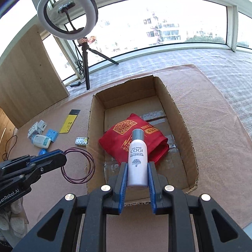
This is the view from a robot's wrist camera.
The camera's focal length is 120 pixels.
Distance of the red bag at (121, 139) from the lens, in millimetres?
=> about 208 millimetres
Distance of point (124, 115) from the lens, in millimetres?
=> about 304 millimetres
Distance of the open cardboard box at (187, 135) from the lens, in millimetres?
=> about 166 millimetres
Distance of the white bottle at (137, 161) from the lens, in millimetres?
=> about 112 millimetres
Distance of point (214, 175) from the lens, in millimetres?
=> about 162 millimetres
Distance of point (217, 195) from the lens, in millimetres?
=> about 140 millimetres
